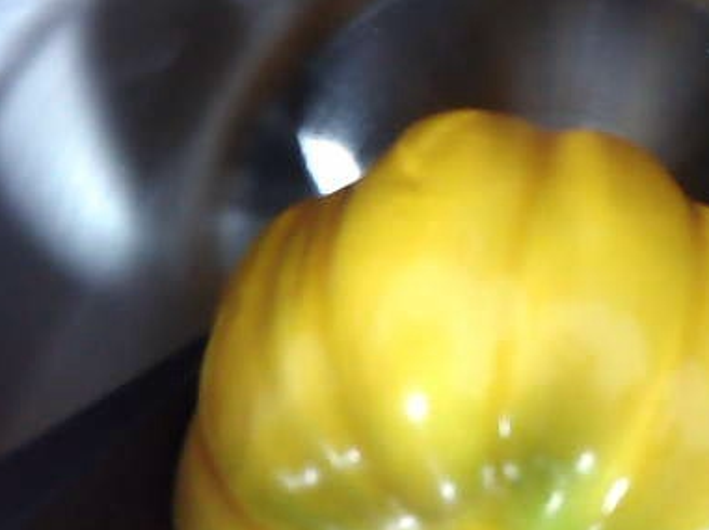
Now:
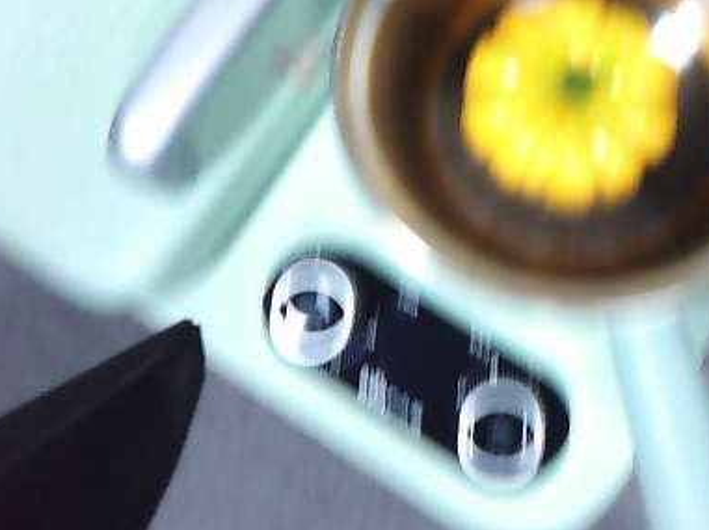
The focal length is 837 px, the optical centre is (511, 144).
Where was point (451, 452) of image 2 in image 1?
out of view
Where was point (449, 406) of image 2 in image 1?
out of view
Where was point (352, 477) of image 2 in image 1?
out of view
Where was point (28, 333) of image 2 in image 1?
out of view
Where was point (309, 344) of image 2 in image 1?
out of view
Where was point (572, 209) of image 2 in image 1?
out of view
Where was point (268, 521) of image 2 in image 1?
out of view
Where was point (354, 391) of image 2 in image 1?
out of view
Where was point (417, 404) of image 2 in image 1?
out of view
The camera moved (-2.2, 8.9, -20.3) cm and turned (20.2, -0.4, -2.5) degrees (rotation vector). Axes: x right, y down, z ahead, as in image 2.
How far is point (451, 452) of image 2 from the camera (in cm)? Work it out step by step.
Same point in image 1: out of view, so can't triangulate
Depth by eye: about 32.6 cm
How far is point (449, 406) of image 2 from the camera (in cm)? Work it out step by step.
Same point in image 1: out of view, so can't triangulate
Depth by eye: about 32.8 cm
